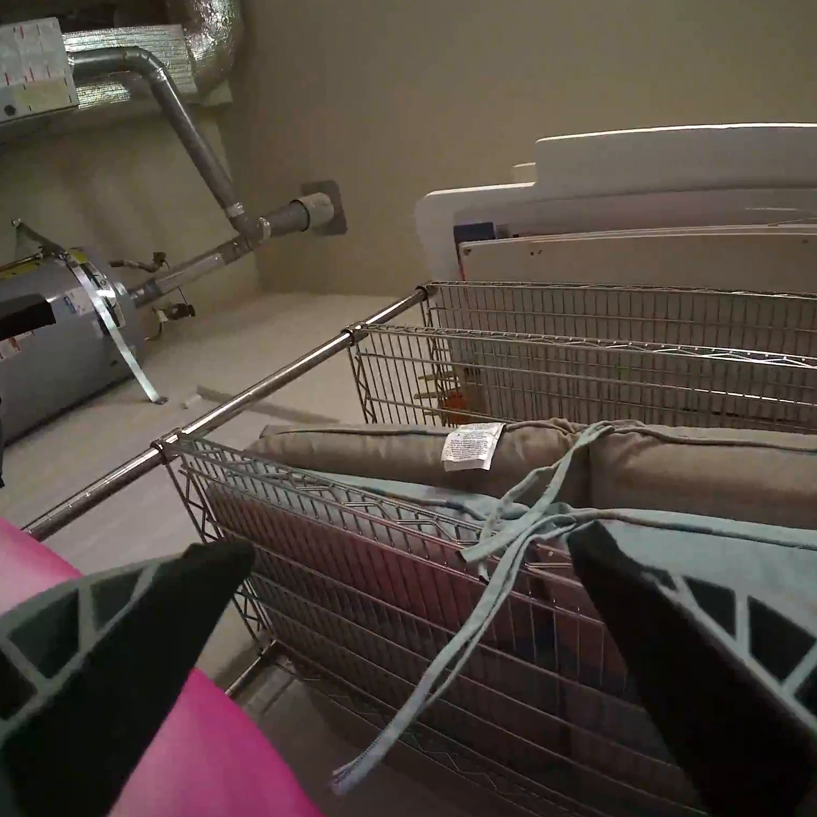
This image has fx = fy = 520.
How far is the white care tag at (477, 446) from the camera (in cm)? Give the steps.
Physical size ≈ 5.4 cm
Opposite edges: (443, 448), (496, 445)
Size in pixels = √((496 − 443)² + (448 − 445)²) = 53 px
Distance from the camera = focal length × physical size ÷ size in pixels = 520 × 5.4 ÷ 53 = 53.0 cm
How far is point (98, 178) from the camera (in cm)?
240.1
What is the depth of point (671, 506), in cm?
44.7
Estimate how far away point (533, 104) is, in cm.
192.9
